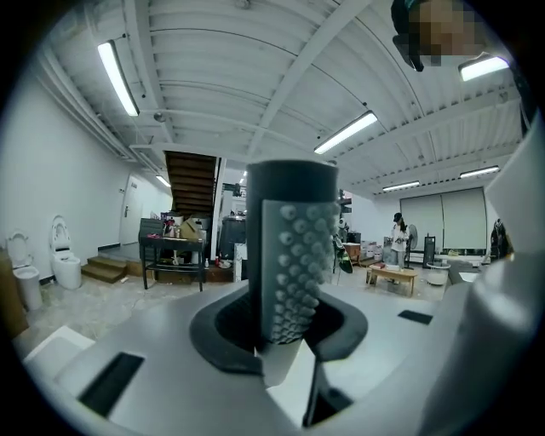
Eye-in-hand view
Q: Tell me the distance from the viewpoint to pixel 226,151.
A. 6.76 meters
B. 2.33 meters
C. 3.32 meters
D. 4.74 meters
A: B.
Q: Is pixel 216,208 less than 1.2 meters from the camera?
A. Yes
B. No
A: B.
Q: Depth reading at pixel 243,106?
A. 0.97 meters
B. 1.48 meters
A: B.
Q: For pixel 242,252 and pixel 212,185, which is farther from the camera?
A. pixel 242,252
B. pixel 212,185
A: B.
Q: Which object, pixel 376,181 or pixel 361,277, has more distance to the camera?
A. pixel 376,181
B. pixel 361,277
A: A.
